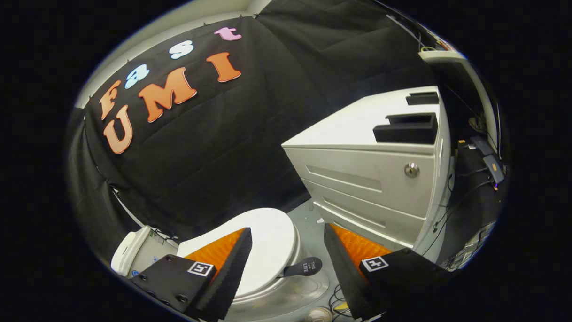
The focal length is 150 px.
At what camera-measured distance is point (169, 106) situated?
2.305 ft

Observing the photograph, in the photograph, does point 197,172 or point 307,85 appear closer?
point 197,172

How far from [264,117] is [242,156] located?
330 millimetres

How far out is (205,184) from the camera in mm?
920

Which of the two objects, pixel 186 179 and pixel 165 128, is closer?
pixel 165 128

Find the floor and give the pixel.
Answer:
(305, 218)

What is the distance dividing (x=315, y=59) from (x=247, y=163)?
0.978m

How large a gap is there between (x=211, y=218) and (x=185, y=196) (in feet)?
0.900

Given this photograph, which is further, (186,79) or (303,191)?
(303,191)

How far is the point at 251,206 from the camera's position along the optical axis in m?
1.095

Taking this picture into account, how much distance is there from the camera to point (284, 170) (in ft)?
3.678

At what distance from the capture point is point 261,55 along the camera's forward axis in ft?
2.890

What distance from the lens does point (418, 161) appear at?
0.136 m

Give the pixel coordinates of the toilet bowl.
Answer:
[305,286]

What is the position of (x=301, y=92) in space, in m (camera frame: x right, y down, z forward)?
(0.115, -0.585, 1.035)

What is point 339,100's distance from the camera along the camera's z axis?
0.965 meters

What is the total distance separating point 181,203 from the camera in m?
0.879

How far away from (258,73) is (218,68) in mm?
282

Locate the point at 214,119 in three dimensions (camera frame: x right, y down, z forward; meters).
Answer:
(-0.442, -0.302, 0.852)

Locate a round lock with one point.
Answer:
(411, 169)
